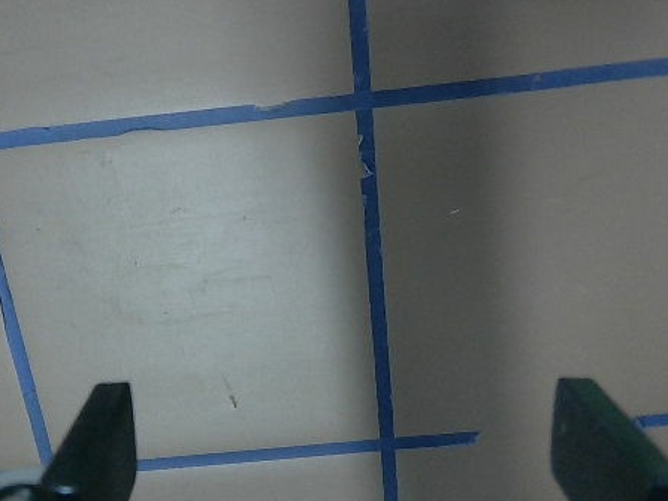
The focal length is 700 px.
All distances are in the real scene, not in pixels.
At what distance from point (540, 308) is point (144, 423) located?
0.892 ft

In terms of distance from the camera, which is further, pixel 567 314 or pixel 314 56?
pixel 567 314

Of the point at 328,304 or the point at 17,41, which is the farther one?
the point at 328,304

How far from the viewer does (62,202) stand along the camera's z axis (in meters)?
0.414

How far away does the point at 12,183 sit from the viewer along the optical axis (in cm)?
40.9

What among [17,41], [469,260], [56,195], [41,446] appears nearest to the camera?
[17,41]

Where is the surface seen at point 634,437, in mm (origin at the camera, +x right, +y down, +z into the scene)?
(50, 31, 121)

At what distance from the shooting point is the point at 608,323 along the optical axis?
0.459 m

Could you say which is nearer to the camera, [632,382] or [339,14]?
[339,14]

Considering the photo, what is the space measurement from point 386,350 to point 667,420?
198mm

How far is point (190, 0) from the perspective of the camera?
1.241 ft

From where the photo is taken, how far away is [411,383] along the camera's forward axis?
0.469 m

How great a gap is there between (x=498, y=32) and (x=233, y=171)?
6.68 inches

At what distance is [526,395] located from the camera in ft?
1.561

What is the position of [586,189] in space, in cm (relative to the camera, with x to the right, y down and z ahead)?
(15.1, -3.7, 42.6)

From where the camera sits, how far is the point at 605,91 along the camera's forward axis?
1.334 ft

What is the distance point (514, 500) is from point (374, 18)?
0.343 m

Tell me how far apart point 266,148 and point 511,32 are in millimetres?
153

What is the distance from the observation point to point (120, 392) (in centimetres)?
13.5

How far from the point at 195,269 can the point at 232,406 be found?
0.101m

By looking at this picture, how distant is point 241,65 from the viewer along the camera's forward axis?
1.285 feet

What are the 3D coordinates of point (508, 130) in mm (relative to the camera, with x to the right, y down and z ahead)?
(102, -70, 412)

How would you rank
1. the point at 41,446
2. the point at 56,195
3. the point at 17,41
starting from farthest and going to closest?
1. the point at 41,446
2. the point at 56,195
3. the point at 17,41
